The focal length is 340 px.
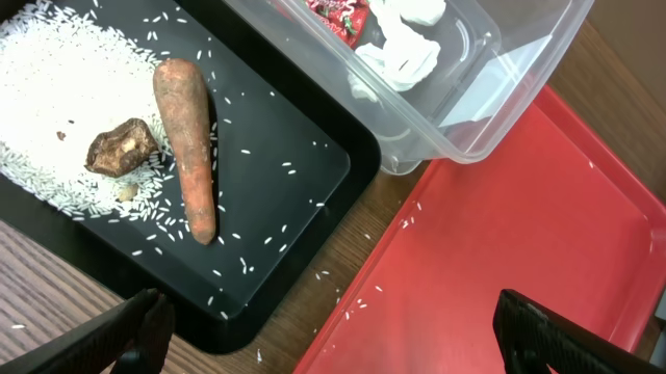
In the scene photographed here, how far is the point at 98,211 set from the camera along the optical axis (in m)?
0.234

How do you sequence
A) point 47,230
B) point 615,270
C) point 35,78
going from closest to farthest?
point 47,230, point 35,78, point 615,270

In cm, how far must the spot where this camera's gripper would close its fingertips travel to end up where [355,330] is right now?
20.3

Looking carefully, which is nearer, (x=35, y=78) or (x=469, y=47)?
(x=35, y=78)

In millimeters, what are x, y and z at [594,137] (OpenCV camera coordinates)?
(269, -52, 344)

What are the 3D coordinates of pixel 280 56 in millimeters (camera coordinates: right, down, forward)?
(-38, -95, 241)

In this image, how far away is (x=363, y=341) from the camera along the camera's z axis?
0.921 ft

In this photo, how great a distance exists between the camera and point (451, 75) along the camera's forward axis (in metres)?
0.314

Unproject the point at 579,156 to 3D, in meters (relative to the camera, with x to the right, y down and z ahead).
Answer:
(0.261, -0.034, 0.355)

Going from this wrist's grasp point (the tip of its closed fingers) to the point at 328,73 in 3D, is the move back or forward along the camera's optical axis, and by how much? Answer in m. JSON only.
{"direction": "forward", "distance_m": 0.122}

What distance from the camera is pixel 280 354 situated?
0.264 m

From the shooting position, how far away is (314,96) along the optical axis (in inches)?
9.99

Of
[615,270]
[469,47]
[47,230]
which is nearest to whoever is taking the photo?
[47,230]

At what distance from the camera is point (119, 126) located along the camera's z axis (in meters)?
0.237

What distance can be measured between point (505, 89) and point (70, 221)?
31.1 centimetres

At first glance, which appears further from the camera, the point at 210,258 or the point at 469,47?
the point at 469,47

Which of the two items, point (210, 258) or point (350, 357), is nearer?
point (210, 258)

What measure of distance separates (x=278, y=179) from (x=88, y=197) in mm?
132

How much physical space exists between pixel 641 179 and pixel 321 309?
39.4cm

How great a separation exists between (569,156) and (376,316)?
0.264 m

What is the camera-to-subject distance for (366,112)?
0.279m

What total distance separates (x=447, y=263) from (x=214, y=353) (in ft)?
0.672

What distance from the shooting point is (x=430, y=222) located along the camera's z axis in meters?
0.303

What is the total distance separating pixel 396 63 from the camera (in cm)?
27.7

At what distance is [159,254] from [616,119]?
48.2 cm

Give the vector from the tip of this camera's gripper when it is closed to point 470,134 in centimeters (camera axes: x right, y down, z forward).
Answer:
(9.1, -6.9, 12.5)

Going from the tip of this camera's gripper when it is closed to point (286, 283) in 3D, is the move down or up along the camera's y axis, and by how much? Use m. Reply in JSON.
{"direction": "down", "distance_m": 0.035}
